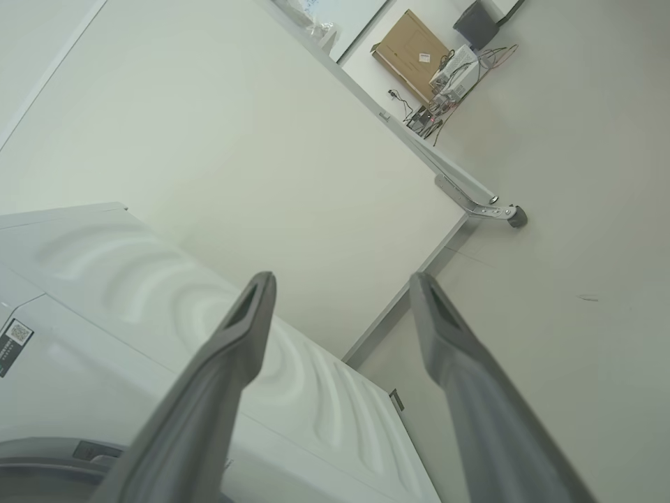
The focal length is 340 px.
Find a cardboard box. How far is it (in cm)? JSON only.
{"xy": [412, 49], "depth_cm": 270.3}
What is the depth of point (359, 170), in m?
1.00
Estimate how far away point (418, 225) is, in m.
1.06
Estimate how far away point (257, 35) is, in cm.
87.0
